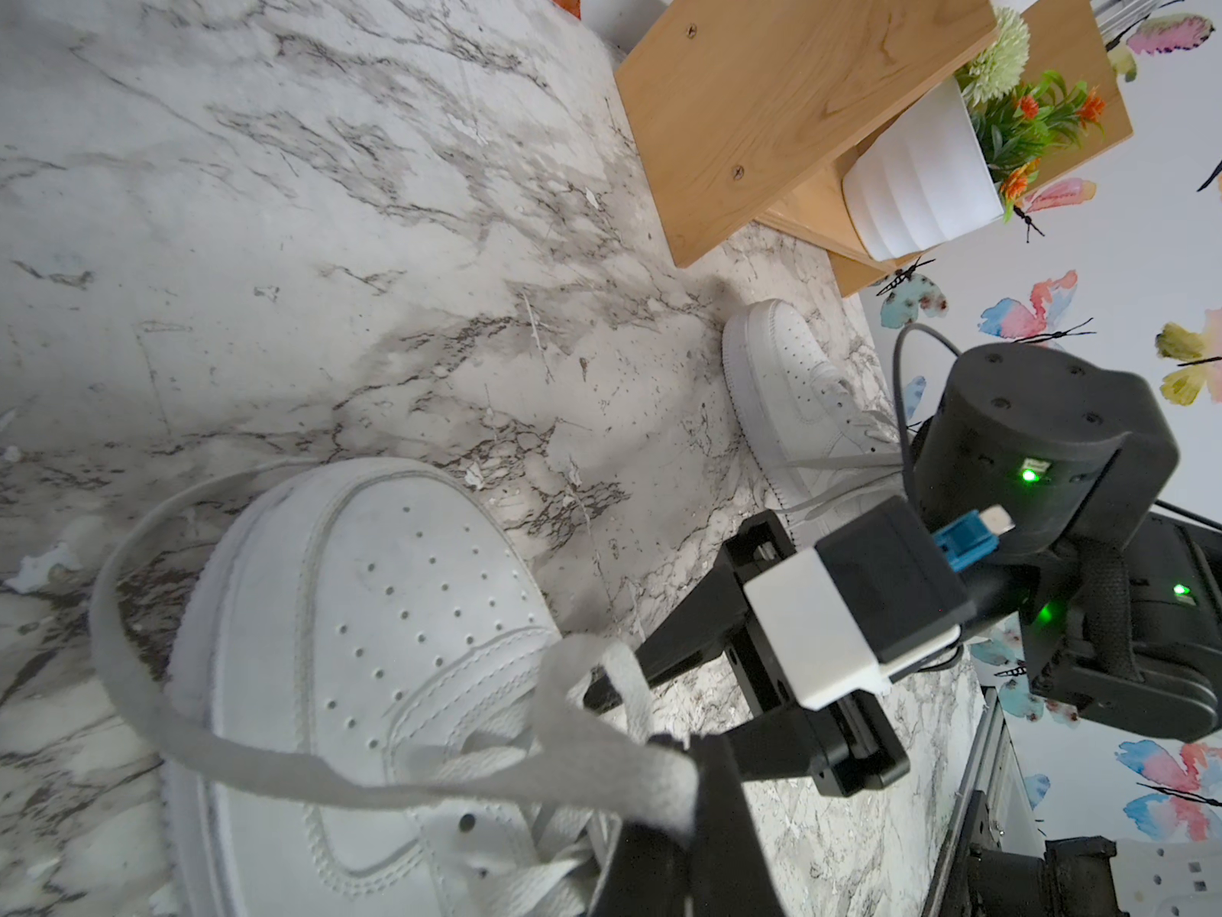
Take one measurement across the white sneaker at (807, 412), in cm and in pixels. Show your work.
Real span ≈ 8.4 cm
Edges: (747, 440), (853, 392)
Span in the image = √((853 − 747)² + (440 − 392)²) = 116 px
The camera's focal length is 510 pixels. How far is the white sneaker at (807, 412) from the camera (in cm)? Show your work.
Depth = focal length × real span / span in the image = 510 × 8.4 / 116 = 36.9 cm
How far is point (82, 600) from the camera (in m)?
0.14
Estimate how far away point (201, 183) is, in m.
0.18
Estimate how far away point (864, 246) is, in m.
0.53
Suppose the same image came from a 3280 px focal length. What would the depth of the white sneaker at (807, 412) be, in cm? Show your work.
Depth = focal length × real span / span in the image = 3280 × 8.4 / 116 = 237.5 cm
